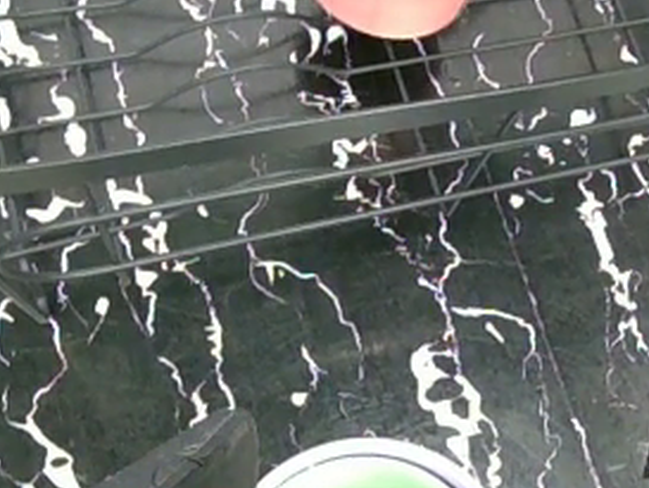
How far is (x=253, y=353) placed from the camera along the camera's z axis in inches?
15.65

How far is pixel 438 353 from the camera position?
40.1cm

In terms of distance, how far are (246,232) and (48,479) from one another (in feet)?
0.422

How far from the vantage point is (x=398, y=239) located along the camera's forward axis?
0.419 meters

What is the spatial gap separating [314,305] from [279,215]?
44mm

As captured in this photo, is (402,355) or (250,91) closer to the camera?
(402,355)

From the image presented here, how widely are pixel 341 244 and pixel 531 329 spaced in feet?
0.305

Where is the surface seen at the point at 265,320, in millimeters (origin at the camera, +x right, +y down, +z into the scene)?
(-24, 33, 403)

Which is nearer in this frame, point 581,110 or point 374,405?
point 374,405

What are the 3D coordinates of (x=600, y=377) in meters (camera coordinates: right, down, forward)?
(0.123, 0.059, 0.401)

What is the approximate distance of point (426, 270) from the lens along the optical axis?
0.414m

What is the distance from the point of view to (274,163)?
42.9 centimetres

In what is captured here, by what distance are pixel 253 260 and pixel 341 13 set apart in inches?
4.36

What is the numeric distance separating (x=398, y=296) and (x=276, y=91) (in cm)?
11.1

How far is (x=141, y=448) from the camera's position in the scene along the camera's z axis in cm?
38.2

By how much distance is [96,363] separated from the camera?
39.4cm

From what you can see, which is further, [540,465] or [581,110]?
[581,110]

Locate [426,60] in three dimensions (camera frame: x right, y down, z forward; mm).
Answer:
(50, -87, 448)

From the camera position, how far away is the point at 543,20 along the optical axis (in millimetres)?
462

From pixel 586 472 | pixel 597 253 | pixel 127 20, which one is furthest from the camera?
pixel 127 20

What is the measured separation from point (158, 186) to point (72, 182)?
0.160 meters

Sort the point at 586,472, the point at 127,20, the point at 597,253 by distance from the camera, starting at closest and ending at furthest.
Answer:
the point at 586,472 < the point at 597,253 < the point at 127,20

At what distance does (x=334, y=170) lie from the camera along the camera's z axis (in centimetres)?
42.1
